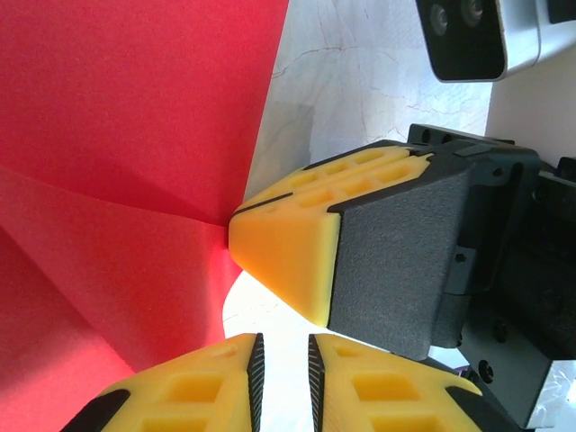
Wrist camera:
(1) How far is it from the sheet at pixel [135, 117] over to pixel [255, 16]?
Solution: 4.8 cm
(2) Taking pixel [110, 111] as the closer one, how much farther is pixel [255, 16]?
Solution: 2.4 cm
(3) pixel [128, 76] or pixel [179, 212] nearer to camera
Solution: pixel [128, 76]
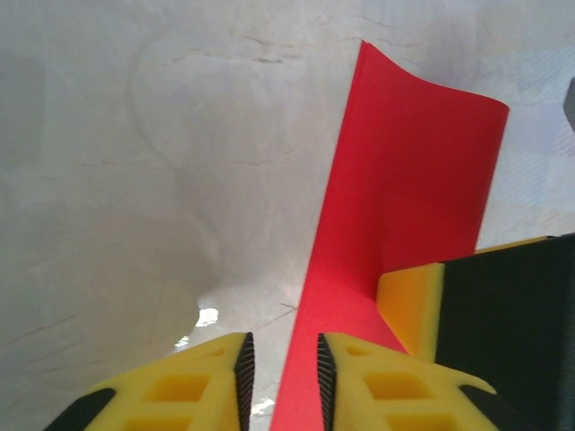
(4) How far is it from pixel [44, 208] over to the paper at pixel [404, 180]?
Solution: 12.8 cm
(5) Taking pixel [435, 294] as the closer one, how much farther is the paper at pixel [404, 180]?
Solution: 4.0 cm
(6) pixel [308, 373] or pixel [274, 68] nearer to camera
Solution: pixel [274, 68]
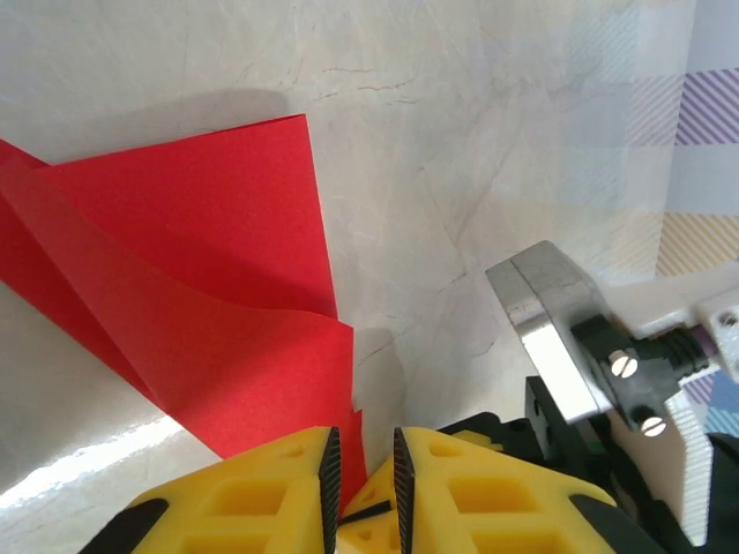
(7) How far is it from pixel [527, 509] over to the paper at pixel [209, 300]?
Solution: 8.1 cm
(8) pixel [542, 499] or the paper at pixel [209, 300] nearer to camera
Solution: pixel [542, 499]
